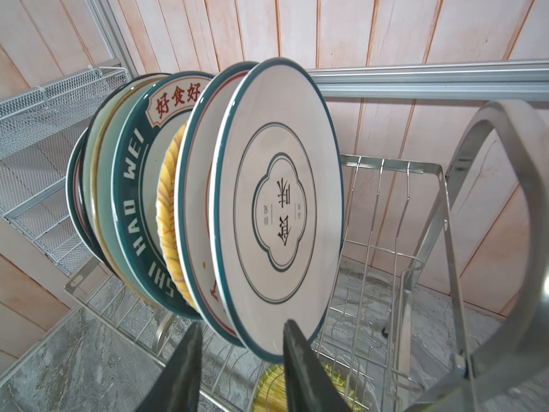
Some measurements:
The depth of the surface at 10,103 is thirty-six centimetres.
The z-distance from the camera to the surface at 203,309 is twelve centimetres.
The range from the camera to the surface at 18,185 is forty-one centimetres.
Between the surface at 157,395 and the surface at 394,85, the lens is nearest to the surface at 157,395.
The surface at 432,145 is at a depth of thirty-eight centimetres.
